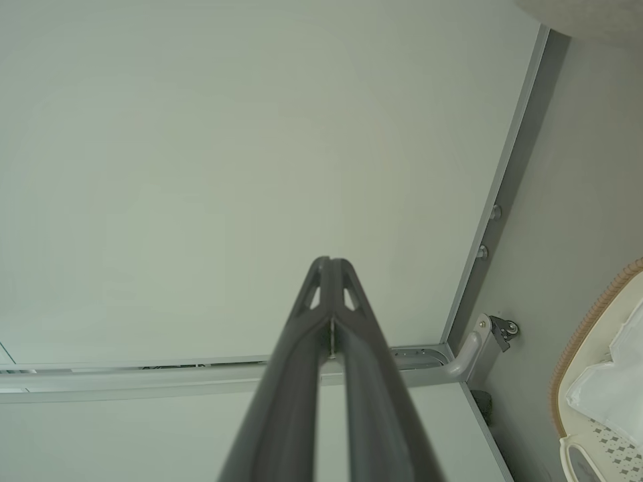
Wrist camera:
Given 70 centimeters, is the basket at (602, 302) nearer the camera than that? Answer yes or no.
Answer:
Yes
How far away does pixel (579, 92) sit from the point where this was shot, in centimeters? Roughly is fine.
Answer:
55 centimeters
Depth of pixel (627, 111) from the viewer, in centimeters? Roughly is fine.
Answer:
47 centimeters
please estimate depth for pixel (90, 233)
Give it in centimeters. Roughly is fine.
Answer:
65 centimeters
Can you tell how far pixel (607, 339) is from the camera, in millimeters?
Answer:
384 millimeters
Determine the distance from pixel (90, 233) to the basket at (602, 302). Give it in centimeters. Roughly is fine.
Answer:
84 centimeters
